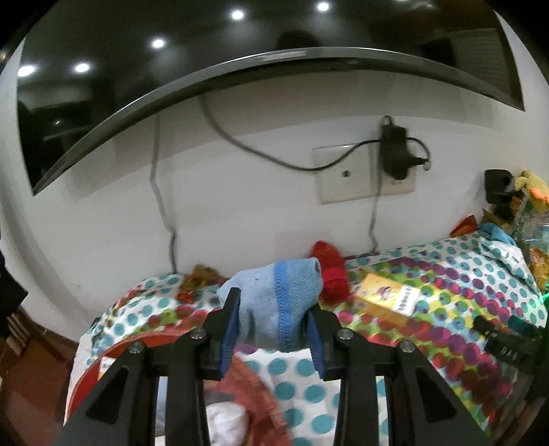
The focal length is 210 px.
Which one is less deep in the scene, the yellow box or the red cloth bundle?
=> The yellow box
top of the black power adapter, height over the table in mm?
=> 224 millimetres
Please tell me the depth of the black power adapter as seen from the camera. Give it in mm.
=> 226 millimetres
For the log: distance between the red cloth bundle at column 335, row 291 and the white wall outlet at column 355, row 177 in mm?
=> 168 millimetres
